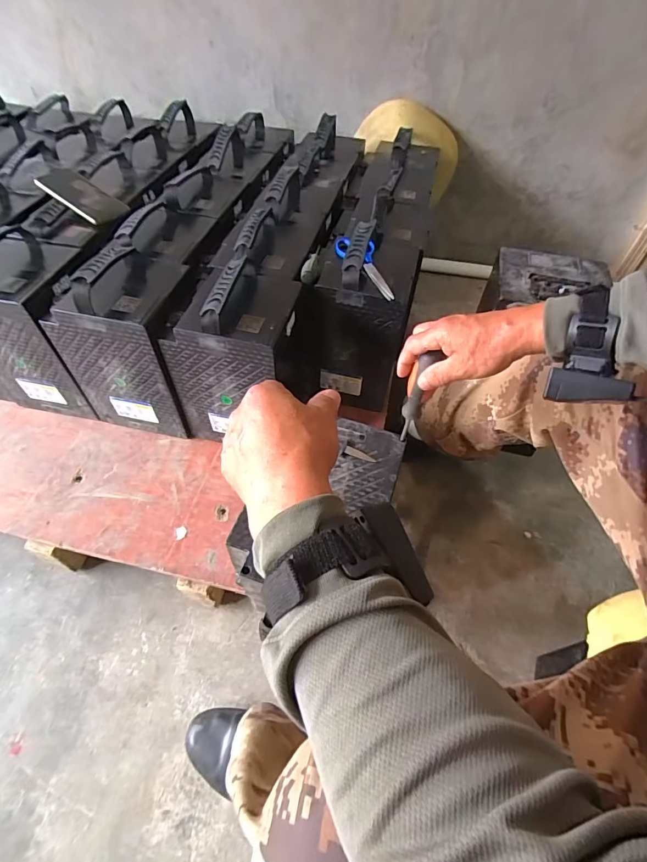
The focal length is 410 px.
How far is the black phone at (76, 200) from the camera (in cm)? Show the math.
Edge pixels: (47, 173), (117, 219)
True span parallel to the image plane ≈ 15.0 cm
Span in pixels = sqrt((117 - 47)^2 + (219 - 173)^2) = 84 px
Distance = focal length * true span / span in pixels = 410 * 15.0 / 84 = 73.2 cm
